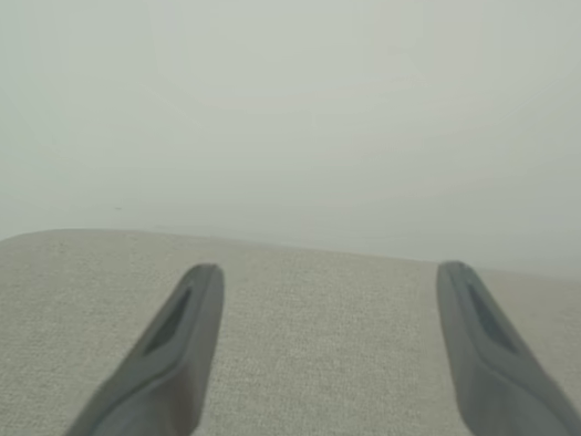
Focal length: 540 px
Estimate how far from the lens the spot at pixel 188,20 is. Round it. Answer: I'd say 68 centimeters.
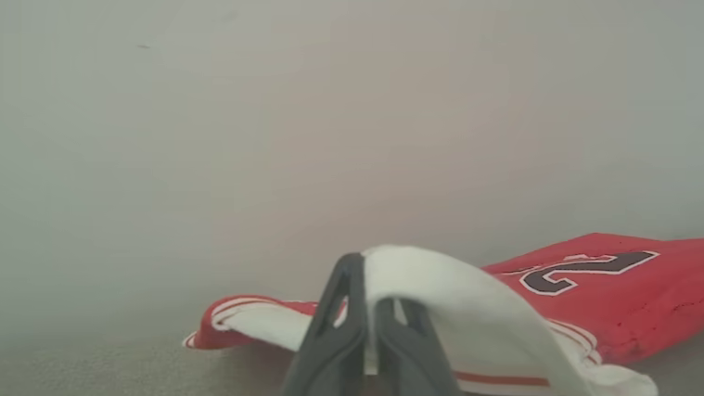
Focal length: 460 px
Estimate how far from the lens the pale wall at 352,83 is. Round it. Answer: I'd say 44 centimeters.
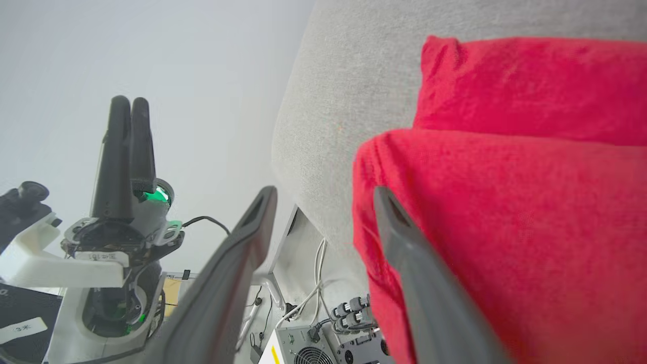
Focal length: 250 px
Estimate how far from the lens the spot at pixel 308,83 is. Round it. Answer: I'd say 34 centimeters.
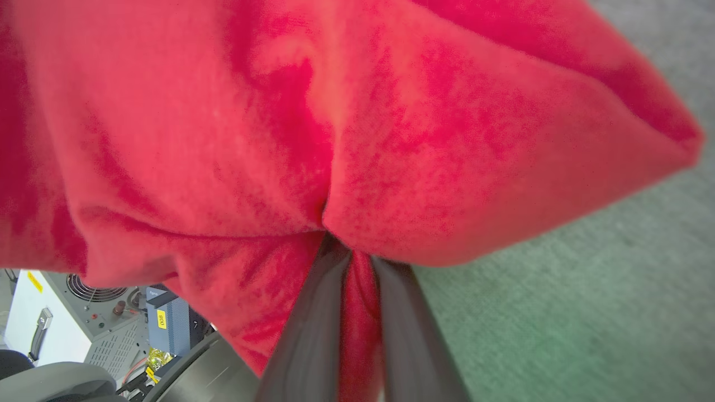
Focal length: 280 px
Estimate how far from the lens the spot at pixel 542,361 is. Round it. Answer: I'd say 7 centimeters.
